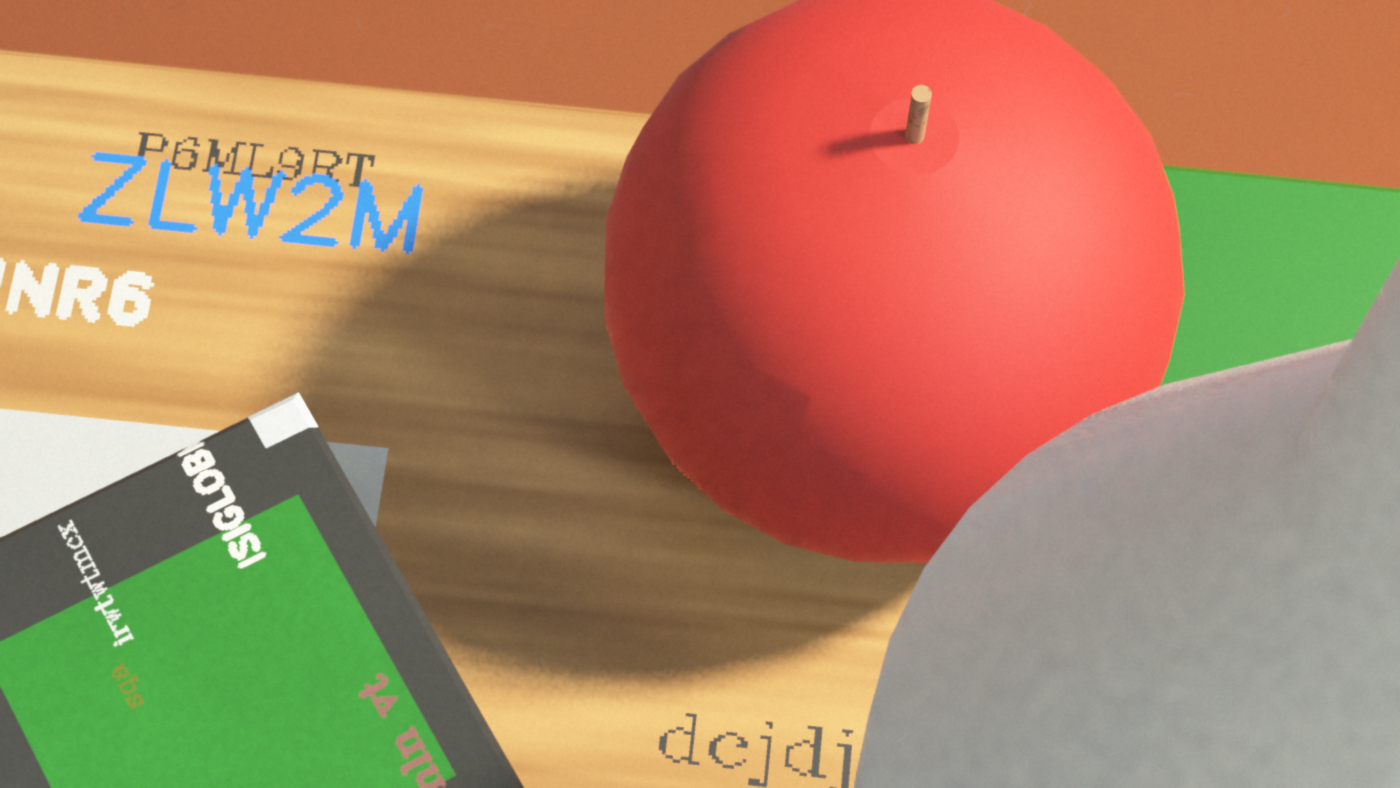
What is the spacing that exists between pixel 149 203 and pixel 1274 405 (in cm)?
29.7

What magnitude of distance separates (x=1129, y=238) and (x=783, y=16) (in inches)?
2.20

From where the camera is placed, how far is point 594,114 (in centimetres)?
47.4

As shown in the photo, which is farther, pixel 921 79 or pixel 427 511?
pixel 427 511

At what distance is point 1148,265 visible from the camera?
39.8cm

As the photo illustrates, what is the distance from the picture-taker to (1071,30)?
124.6 cm

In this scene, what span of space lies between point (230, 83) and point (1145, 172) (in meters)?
0.153

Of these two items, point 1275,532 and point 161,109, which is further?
point 161,109

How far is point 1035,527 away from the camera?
0.221 meters

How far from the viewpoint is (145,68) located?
1.561 feet

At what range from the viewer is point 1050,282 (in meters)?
0.386

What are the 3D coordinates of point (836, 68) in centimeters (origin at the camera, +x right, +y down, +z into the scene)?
(1.8, -4.2, 39.4)

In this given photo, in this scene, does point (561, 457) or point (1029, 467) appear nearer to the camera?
point (1029, 467)

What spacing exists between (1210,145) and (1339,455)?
106.9 centimetres

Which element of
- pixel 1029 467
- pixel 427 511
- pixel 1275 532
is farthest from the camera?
pixel 427 511

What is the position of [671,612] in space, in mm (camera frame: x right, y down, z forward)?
(-4, 31, 437)

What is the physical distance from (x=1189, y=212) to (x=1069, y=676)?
0.272 meters

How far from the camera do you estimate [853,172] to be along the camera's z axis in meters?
0.386

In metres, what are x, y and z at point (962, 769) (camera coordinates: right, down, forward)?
(0.019, 0.027, 0.217)

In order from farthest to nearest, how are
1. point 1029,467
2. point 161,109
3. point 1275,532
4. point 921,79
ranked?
point 161,109
point 921,79
point 1029,467
point 1275,532

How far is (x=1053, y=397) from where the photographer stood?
1.281ft

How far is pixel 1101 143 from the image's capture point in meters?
0.396

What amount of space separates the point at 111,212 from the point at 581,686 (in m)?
0.106
